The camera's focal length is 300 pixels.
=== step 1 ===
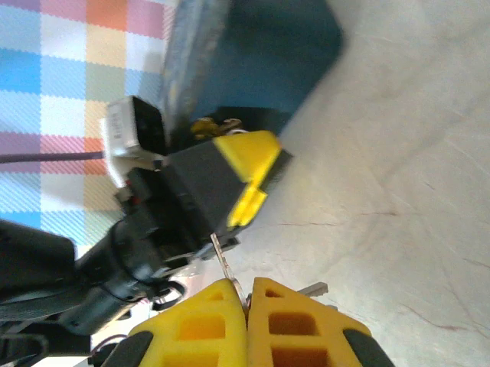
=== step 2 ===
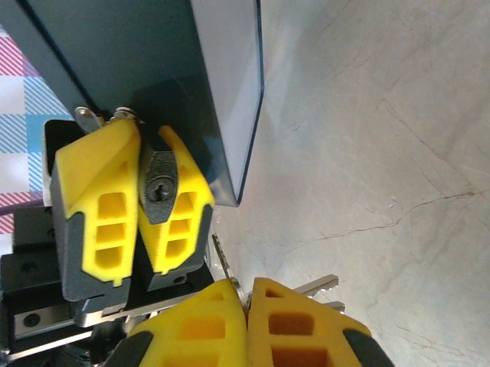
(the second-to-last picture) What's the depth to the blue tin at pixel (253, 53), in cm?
16.9 cm.

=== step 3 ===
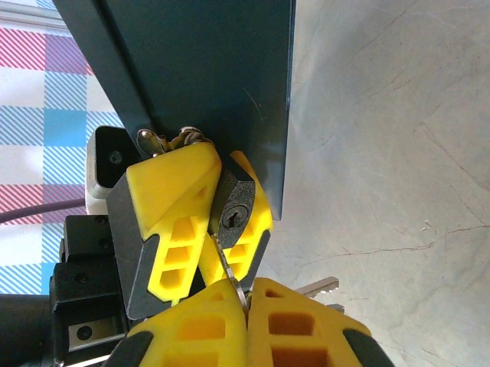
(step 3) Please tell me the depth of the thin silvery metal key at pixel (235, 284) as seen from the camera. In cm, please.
8.5 cm.

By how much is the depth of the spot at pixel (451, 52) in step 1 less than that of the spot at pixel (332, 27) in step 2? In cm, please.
4.6 cm.

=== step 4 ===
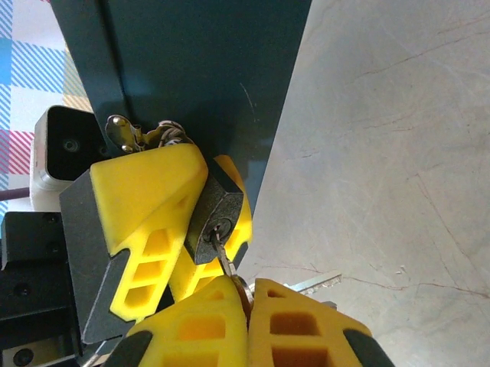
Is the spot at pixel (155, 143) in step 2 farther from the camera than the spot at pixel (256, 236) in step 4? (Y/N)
N.

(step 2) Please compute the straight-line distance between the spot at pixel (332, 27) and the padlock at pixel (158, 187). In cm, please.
14.0 cm.

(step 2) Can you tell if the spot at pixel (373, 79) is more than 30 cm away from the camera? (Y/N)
N.

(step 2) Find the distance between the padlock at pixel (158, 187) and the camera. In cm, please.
11.1 cm.

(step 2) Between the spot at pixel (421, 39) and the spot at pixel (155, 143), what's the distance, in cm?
11.4 cm.

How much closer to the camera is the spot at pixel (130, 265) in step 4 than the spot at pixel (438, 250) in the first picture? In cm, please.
4.1 cm.

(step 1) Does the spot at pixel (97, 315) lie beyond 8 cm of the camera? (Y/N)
Y.

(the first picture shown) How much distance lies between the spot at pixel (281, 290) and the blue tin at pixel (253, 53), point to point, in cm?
13.5 cm.

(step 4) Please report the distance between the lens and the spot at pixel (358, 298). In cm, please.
17.5 cm.

